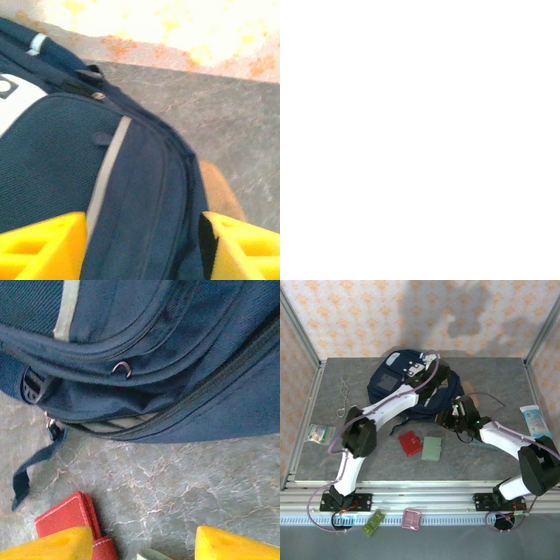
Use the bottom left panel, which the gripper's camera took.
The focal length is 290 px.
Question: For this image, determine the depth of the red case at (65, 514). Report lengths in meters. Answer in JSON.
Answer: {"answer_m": 0.236}

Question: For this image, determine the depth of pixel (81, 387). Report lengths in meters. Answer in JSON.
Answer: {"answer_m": 0.197}

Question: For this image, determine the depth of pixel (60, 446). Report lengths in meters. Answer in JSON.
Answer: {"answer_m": 0.267}

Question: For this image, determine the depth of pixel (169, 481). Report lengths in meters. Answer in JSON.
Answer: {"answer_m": 0.191}

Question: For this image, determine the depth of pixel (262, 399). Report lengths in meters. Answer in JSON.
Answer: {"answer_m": 0.123}

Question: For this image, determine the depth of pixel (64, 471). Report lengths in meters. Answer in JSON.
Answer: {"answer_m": 0.263}

